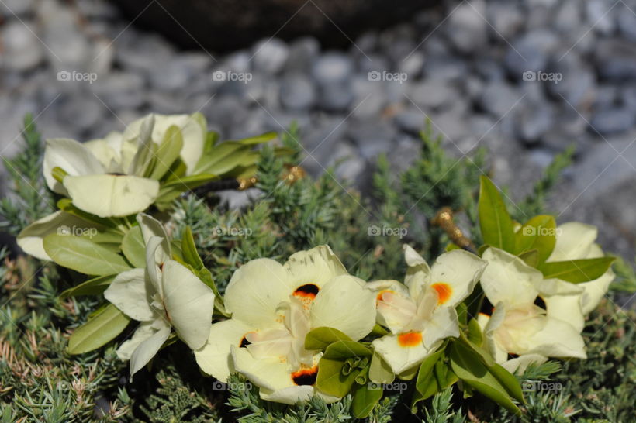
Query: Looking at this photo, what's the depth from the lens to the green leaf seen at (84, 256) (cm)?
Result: Around 35.5 cm.
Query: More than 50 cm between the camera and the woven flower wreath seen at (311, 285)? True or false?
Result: False.
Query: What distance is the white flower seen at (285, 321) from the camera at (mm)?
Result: The white flower seen at (285, 321) sits about 330 mm away.
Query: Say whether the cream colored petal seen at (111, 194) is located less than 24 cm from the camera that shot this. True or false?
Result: False.
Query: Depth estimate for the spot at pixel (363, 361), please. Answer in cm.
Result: Close to 32.7 cm.
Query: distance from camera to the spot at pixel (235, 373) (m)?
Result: Approximately 0.326 m.
